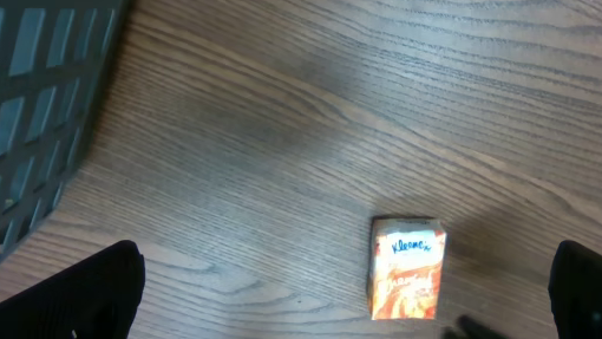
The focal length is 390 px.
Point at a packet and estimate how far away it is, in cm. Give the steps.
Position in the image: (407, 238)
Opposite edges: (370, 269), (440, 269)
Span in the image = 440 − 370 = 70 px
Physical span ≈ 5.2 cm
Depth = focal length × physical span ÷ span in the image = 390 × 5.2 ÷ 70 = 29.0 cm
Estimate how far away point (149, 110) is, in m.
0.268
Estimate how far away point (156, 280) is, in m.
0.302
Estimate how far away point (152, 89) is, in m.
0.264
